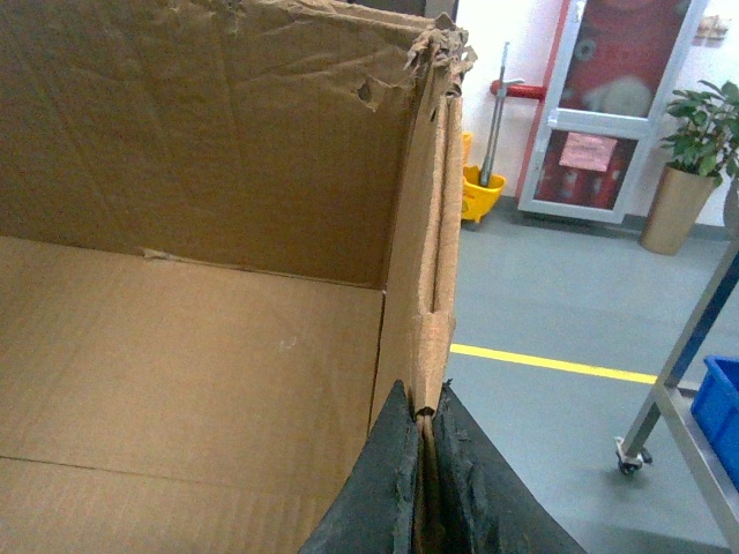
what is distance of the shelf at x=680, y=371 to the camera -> That's 111.5 centimeters.
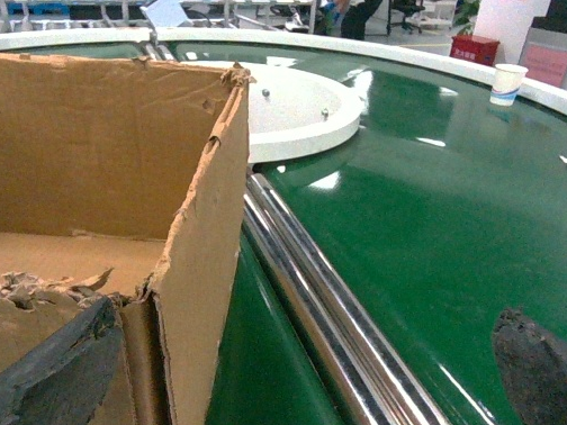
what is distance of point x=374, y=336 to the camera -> That's 41.3 centimeters.
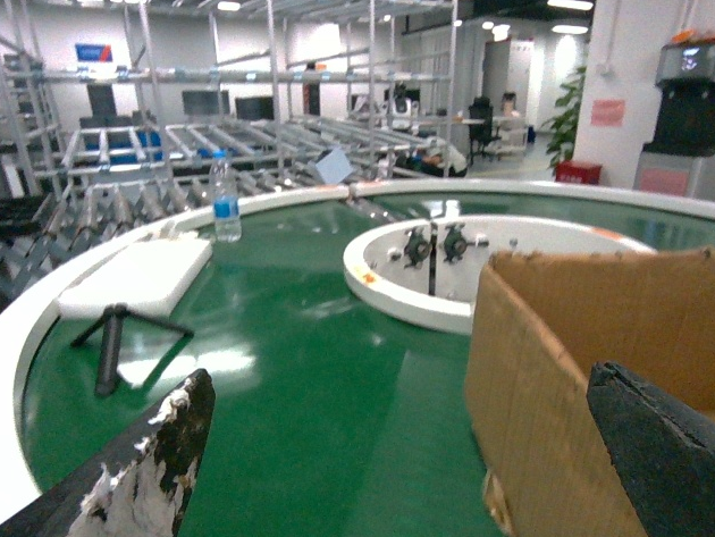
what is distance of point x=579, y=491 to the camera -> That's 25.5 centimeters.
